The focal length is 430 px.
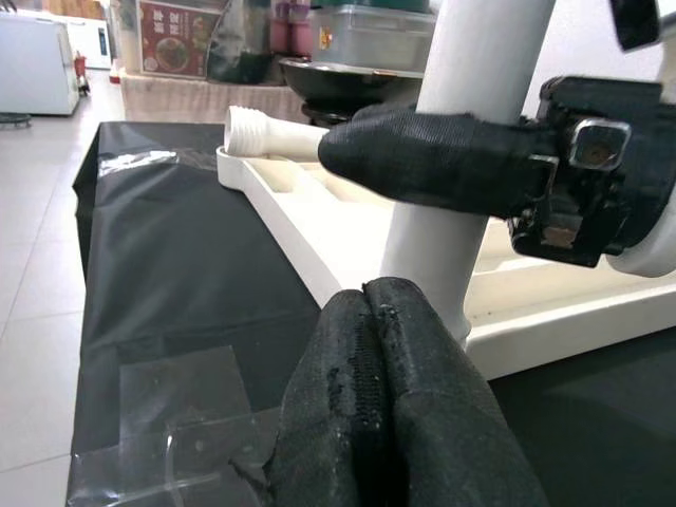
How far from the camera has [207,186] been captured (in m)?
0.372

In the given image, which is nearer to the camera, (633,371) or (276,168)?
(633,371)

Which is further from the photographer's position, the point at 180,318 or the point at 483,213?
the point at 180,318

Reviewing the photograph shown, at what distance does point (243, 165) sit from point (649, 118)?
0.992 feet

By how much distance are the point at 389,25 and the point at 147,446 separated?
0.906 m

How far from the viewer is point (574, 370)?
218 millimetres

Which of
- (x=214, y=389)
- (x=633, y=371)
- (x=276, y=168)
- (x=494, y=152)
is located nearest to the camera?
(x=494, y=152)

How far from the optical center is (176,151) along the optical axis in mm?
441

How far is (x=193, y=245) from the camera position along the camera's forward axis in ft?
0.949

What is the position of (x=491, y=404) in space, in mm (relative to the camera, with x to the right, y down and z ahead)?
(22, 22, 61)

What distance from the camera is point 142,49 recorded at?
0.893 metres

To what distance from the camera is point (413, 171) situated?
0.119m

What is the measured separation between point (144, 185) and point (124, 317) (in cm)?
18.0

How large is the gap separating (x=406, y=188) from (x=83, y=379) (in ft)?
0.524

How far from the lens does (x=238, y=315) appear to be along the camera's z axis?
0.753ft

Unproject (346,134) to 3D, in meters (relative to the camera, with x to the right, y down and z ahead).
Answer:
(0.002, -0.034, 0.123)

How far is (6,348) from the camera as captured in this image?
884mm

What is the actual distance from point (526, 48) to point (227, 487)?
16.6 centimetres

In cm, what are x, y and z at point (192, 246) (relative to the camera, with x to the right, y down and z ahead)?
(-10.0, -0.4, 28.8)

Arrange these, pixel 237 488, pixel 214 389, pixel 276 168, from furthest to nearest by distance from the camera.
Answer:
pixel 276 168
pixel 214 389
pixel 237 488

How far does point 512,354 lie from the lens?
0.202 metres

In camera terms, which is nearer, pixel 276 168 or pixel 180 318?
pixel 180 318

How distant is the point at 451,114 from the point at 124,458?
0.159 metres
